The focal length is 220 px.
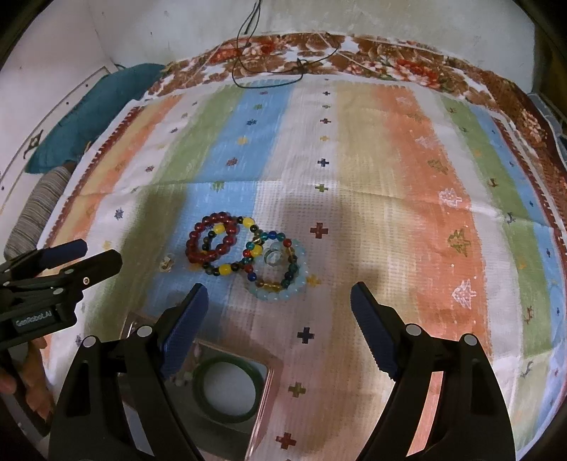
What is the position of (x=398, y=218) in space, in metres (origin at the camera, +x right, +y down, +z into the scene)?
(0.142, -0.016, 0.241)

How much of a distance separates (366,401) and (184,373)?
186 millimetres

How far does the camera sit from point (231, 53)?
61.5cm

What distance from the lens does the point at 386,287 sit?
0.20m

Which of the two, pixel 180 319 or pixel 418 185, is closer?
pixel 180 319

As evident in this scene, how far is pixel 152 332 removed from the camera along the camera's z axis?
68 mm

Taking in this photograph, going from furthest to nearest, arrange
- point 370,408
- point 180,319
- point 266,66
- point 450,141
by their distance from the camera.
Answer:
point 266,66, point 450,141, point 370,408, point 180,319

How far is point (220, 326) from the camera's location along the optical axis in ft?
0.69

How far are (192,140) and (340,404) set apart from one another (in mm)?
475

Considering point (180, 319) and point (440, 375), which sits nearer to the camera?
point (180, 319)

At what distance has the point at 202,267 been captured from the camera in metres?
0.25

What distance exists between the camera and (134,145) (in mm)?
429

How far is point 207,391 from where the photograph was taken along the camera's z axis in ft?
0.55

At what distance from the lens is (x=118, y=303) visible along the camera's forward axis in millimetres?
225

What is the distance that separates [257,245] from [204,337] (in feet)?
0.40

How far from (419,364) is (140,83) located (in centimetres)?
104.8

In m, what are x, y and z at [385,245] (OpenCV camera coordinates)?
(0.116, 0.015, 0.227)

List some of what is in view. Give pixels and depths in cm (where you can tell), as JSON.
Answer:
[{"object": "green bangle", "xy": [227, 388]}, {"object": "small clear ring", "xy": [166, 263]}, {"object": "brown box", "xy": [264, 401]}, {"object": "black cord", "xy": [269, 75]}, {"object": "striped cloth", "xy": [390, 160], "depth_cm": 29.1}, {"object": "teal cushion", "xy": [92, 110]}]
